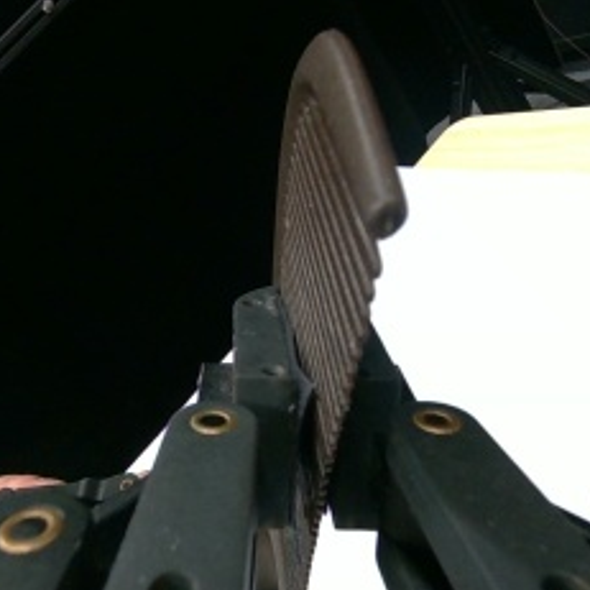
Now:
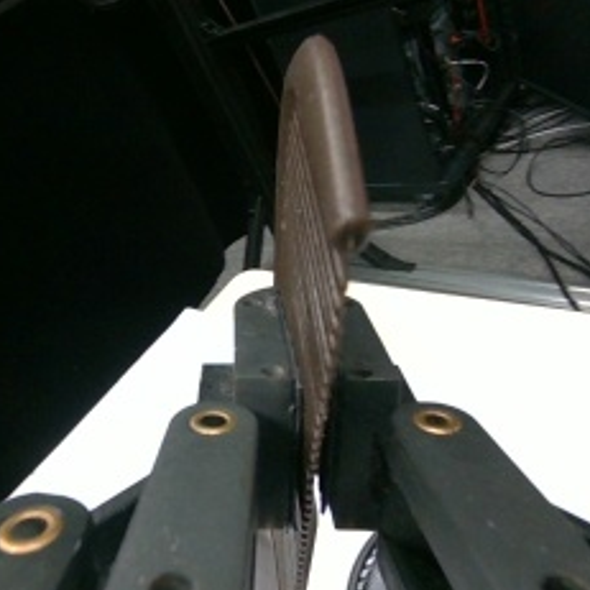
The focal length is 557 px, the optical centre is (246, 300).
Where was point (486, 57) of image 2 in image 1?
out of view
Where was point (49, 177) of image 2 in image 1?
[237, 71]
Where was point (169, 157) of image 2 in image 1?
[359, 32]
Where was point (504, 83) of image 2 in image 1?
out of view
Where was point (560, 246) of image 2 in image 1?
out of view
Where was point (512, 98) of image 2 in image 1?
out of view
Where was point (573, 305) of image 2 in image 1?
out of view
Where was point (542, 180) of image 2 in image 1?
out of view
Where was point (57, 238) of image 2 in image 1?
[249, 135]
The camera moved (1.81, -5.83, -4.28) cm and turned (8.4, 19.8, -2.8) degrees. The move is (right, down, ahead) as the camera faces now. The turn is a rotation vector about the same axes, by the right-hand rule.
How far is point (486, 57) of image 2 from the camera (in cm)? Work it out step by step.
Same point in image 1: out of view, so can't triangulate
Estimated depth ≈ 178.8 cm
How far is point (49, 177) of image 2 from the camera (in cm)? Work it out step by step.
Same point in image 1: (237, 71)
Lens distortion: small
With the camera's turn undone = (237, 71) rotated by (-8.4, -19.8, 2.8) degrees = (50, 146)
Parallax in y = 146 - 177 = -31 px
Pixels from centre = 146 - 300 = -154 px
Depth = (focal length · move down - pixels from centre · move ahead) / parallax = (557 · (-5.83) - (-154) · (-4.28)) / (-31) = (-3247.31 - 659.12) / (-31) = -3906.43 / (-31) = 126.0 cm
